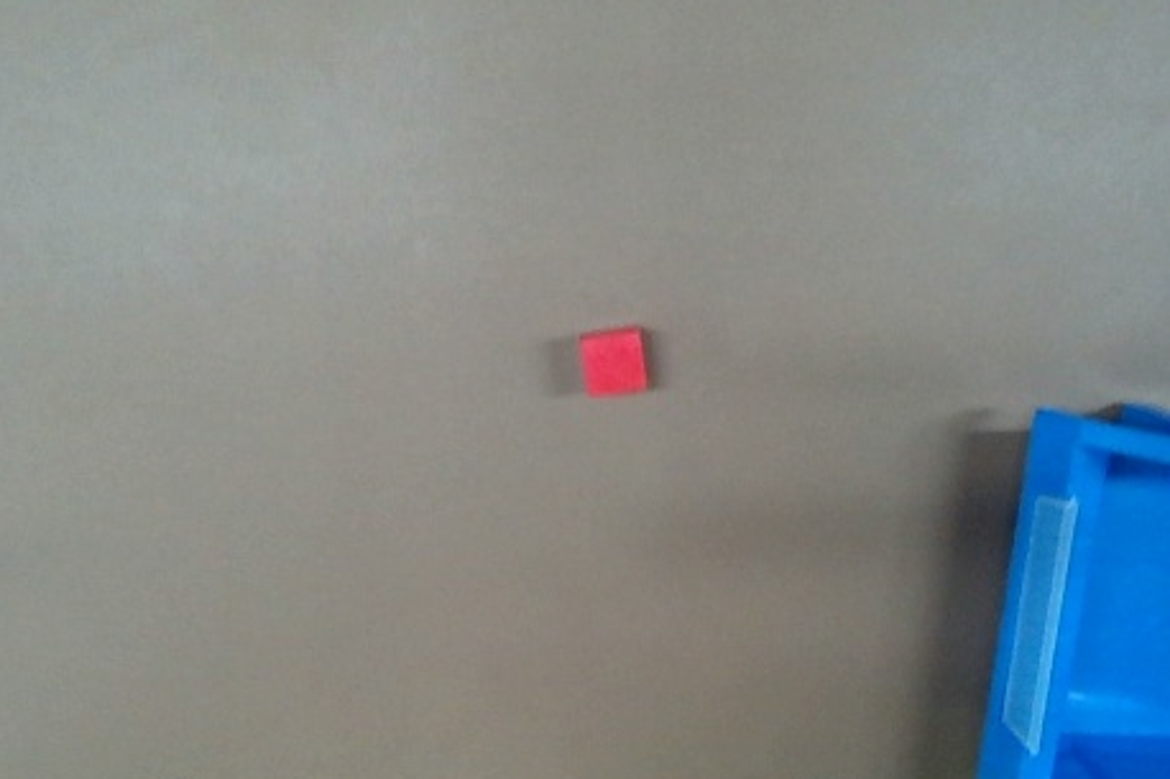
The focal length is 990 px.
For the red cube, the width is 38 mm.
From the viewpoint of this photo, the red cube is 581 mm away.
